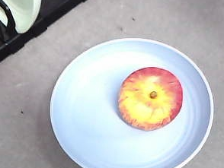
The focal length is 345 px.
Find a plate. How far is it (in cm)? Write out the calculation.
Position in the image: (90, 119)
Edges: (49, 110), (213, 110)
Size in pixels = 213 − 49 = 164 px
Real size ≈ 19.9 cm
Depth = focal length × real size / size in pixels = 345 × 19.9 / 164 = 41.9 cm
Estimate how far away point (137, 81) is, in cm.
40.7
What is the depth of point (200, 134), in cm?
40.8
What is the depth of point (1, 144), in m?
0.464
